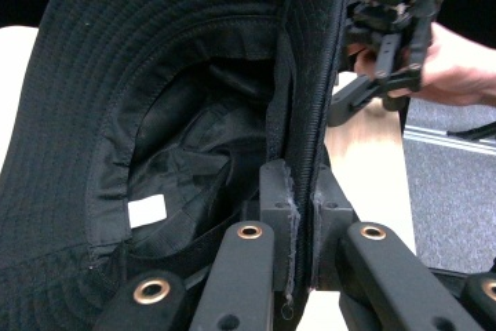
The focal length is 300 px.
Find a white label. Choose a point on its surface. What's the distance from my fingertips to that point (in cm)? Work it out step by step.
Where the fingertips would meet: at (293, 182), depth ≈ 11.2 cm
White label: at (146, 210), depth ≈ 24.3 cm
Ahead = object depth - fingertip depth = 24.3 - 11.2 = 13.1 cm
Right of the fingertips ≈ -10.7 cm
Down from the fingertips ≈ 3.0 cm
Total distance = √(ahead² + right² + down²) = √(13.1² + (-10.7)² + 3.0²) = 17.2 cm
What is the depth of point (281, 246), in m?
0.080
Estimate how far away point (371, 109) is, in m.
0.357
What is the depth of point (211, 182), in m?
0.251
